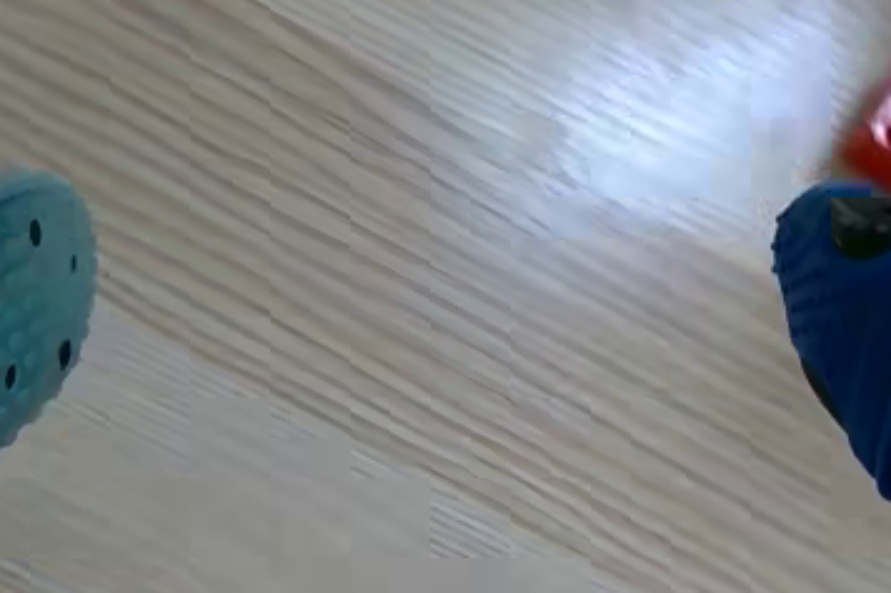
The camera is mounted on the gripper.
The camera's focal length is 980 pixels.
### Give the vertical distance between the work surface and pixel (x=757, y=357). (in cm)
0.0 centimetres

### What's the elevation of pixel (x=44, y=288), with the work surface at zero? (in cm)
12.1 centimetres

